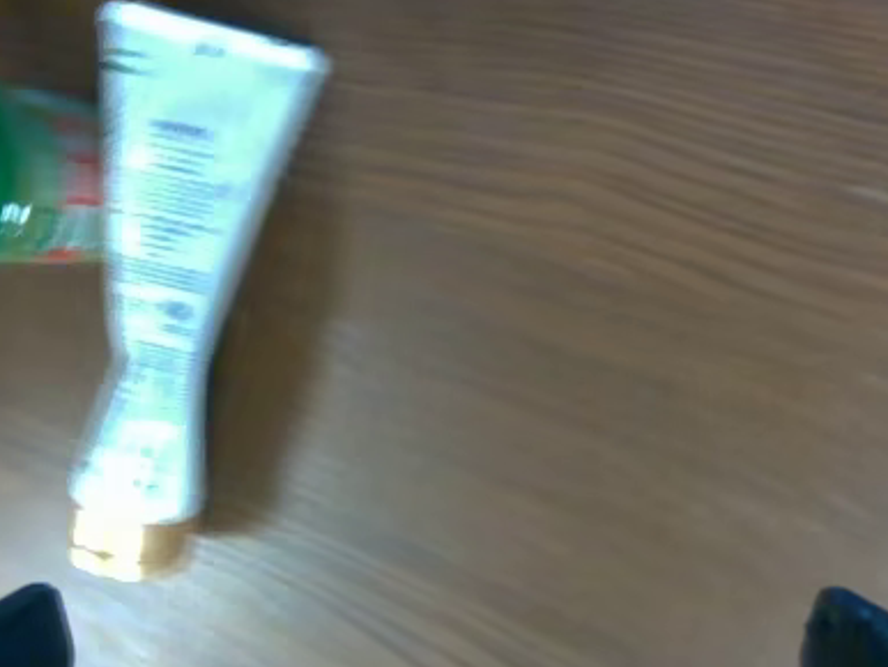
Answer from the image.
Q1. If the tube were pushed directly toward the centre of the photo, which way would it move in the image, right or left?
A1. right

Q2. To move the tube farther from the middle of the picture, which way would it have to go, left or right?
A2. left

